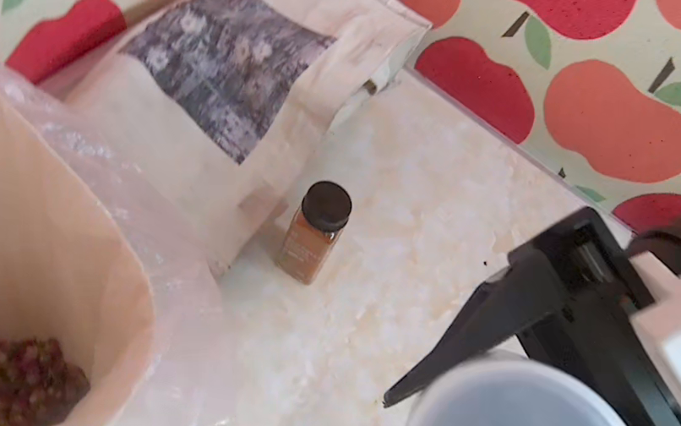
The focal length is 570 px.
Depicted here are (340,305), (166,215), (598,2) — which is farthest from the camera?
(598,2)

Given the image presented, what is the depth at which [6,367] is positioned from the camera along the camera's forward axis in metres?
0.400

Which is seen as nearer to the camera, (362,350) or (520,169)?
(362,350)

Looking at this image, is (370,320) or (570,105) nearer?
(370,320)

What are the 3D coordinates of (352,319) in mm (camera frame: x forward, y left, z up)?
(562, -10, -98)

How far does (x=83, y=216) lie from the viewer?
0.253 metres

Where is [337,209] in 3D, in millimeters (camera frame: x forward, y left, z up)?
(493, 4, 3)

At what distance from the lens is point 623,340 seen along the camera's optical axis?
20.7 centimetres

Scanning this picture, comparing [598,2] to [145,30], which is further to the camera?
[598,2]

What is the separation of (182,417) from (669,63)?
653 millimetres

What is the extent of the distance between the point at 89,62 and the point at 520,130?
57.4cm

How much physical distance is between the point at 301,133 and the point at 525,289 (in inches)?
14.18

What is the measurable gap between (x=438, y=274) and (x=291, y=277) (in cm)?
16.6

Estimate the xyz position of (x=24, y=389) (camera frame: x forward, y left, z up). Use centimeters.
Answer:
(39.8, 23.0, -12.0)

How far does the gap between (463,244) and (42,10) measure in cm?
50.9

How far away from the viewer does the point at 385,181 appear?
665 mm

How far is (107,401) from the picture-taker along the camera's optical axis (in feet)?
0.704

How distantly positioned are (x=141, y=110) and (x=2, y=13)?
16.9 centimetres

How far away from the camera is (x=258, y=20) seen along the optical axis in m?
0.585

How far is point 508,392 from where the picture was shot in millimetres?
137

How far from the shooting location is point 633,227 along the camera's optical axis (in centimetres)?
81.2

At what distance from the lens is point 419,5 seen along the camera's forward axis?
0.790 meters

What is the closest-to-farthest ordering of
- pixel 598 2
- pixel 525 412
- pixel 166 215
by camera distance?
pixel 525 412 < pixel 166 215 < pixel 598 2
